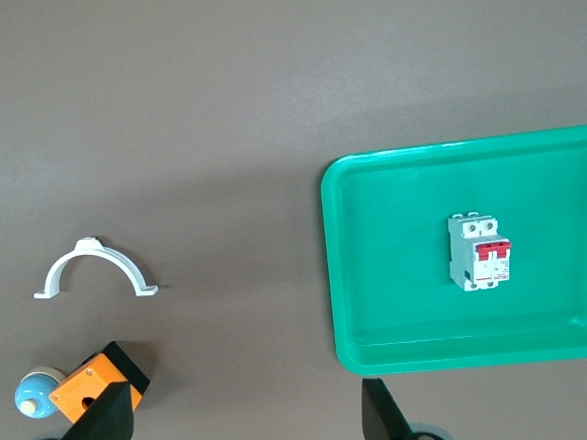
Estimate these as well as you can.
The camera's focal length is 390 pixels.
Horizontally, the gripper falls on this side of the green tray at x=336, y=302 in the photo: left
Horizontal move in the image needed to bring the breaker to the green tray at x=336, y=302: left.
